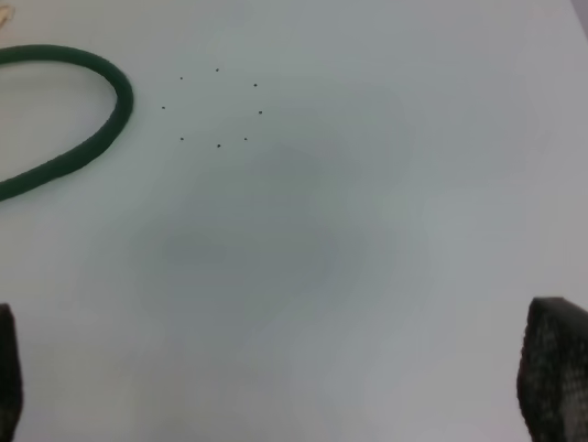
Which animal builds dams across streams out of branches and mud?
The beaver builds dams out of branches and mud.
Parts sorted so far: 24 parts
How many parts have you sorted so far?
I have sorted 24 parts so far.
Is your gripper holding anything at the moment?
No, there is nothing between the gripper's fingers.
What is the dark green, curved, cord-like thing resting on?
On the pale, flat surface
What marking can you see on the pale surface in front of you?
It has a small ring of dark dots on it.
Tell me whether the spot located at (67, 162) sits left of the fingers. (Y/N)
Y.
